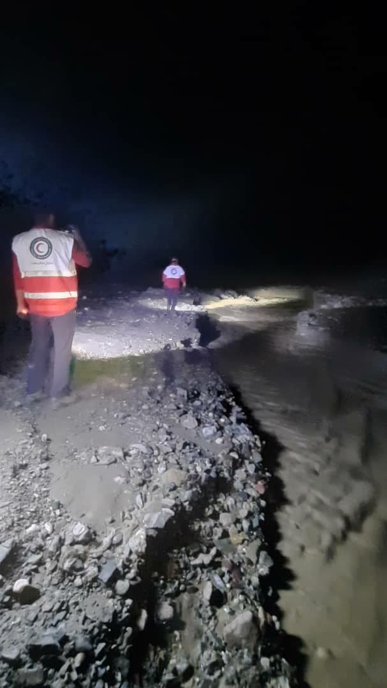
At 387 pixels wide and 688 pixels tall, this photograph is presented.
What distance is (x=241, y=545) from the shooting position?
3.50 metres

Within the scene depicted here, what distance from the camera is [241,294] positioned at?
18.2 meters

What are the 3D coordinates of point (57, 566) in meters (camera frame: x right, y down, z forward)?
(-0.83, 1.34, 2.75)

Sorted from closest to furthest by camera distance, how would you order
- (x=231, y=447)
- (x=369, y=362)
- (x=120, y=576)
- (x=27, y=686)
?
(x=27, y=686) < (x=120, y=576) < (x=231, y=447) < (x=369, y=362)

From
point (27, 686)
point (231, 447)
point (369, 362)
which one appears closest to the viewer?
point (27, 686)

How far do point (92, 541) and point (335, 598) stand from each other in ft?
6.20

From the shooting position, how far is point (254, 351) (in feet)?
31.6

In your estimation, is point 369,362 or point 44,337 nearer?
point 44,337

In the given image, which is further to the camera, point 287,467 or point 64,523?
point 287,467

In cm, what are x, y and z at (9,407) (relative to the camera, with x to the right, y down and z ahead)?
(-190, 66, 470)

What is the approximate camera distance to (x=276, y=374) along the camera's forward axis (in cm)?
805

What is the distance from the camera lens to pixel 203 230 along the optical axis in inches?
1490

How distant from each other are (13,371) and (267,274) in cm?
2159

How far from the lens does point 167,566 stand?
3.06 m

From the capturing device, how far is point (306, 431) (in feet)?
19.3

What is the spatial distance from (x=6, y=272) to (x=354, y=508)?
1526 centimetres

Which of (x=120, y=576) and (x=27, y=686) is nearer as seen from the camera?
(x=27, y=686)

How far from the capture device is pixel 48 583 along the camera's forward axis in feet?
8.68

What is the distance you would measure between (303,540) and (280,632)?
104 cm

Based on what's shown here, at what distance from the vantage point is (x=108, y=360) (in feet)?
22.5

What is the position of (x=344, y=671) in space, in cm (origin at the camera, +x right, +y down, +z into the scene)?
(96, 209, 289)

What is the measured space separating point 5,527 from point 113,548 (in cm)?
70

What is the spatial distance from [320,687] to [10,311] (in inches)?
391
